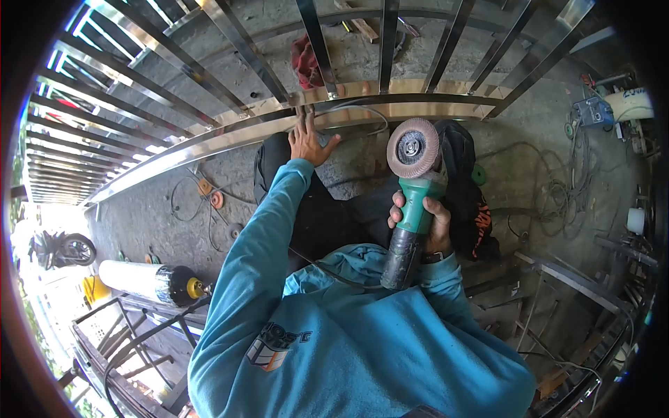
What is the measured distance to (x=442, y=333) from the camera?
0.235 m

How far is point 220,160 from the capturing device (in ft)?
2.718

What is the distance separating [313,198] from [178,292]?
860 millimetres

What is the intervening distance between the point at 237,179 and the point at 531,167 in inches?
51.83

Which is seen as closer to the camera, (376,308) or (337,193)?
(376,308)

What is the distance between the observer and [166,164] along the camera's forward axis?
4.814 feet

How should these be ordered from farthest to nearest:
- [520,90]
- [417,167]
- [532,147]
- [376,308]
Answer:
1. [532,147]
2. [520,90]
3. [376,308]
4. [417,167]

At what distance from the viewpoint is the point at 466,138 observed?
0.446 metres

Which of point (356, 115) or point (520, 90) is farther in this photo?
point (356, 115)

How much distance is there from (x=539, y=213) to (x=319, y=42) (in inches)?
49.82

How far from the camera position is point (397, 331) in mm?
261

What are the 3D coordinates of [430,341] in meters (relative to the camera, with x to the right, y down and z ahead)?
(0.122, 0.174, 0.227)

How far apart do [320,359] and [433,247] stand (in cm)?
27.1

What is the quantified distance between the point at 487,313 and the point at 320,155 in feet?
3.373

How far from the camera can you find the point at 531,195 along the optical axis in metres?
0.677

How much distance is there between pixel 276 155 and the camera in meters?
0.551

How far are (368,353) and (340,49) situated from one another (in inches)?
39.31

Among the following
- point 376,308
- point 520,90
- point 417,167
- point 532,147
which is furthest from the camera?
point 532,147

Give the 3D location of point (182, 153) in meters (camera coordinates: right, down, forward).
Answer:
(-1.367, -0.496, 1.472)

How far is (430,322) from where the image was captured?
0.266 m

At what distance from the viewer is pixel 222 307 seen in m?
0.251

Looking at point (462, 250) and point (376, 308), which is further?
point (462, 250)

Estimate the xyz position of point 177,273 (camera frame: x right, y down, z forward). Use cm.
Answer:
(-76.7, 29.9, 77.4)
